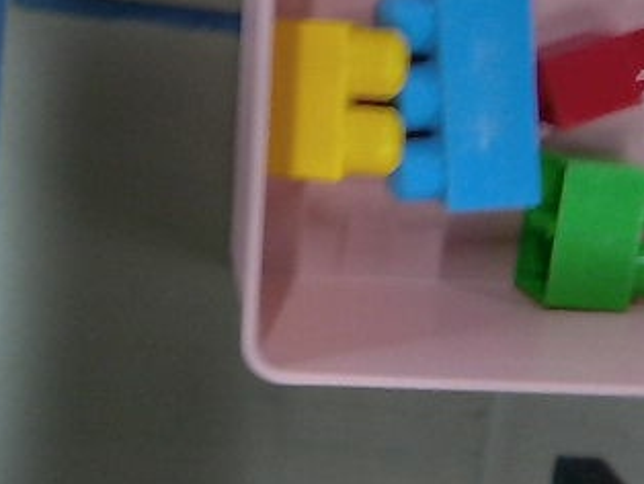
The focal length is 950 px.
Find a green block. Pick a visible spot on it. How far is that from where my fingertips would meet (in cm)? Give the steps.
Where the fingertips would meet: at (267, 472), depth ≈ 16.0 cm
Green block: at (587, 259), depth ≈ 40.0 cm
Ahead = object depth - fingertip depth = 40.0 - 16.0 = 24.0 cm
Right of the fingertips ≈ 15.3 cm
Down from the fingertips ≈ -0.4 cm
Distance = √(ahead² + right² + down²) = √(24.0² + 15.3² + (-0.4)²) = 28.5 cm
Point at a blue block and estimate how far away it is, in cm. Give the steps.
Pixel: (468, 105)
Edge pixels: (401, 99), (534, 92)
Apparent span = √((534 - 401)² + (99 - 92)²) = 133 px
Real span ≈ 5.4 cm
Distance from the camera = focal length · real span / apparent span = 950 · 5.4 / 133 = 38.6 cm
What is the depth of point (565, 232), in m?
0.399
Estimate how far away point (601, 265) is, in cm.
40.0
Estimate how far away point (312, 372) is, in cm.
30.1
